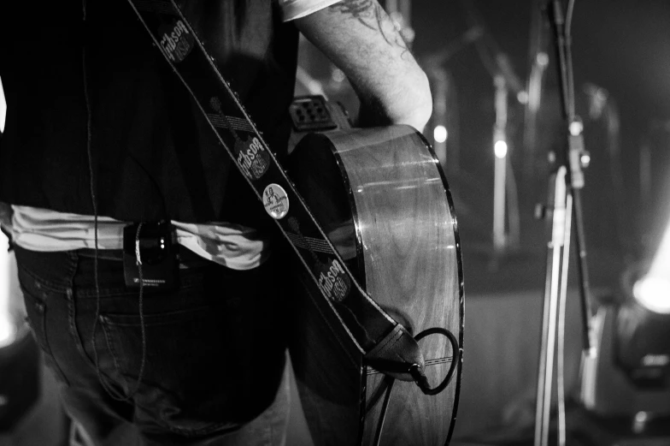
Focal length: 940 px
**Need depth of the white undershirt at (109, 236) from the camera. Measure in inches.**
45.9 inches.

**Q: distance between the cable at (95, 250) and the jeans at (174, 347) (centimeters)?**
15.6 centimeters.

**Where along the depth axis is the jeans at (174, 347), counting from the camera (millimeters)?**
1180 millimeters.

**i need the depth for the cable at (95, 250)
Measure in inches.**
45.9 inches.

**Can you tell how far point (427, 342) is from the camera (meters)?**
1.144 meters.

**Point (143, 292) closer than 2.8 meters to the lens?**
Yes.

